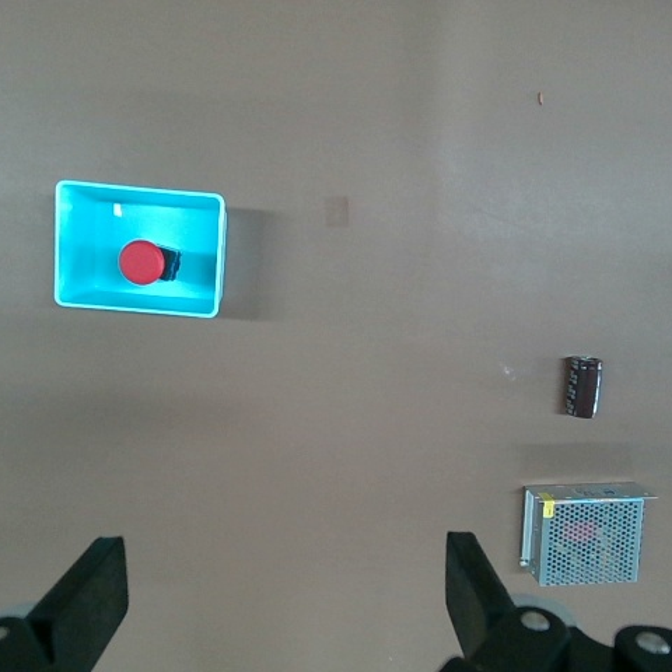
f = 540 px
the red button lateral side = left
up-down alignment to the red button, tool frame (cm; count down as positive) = -10
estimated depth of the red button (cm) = 47
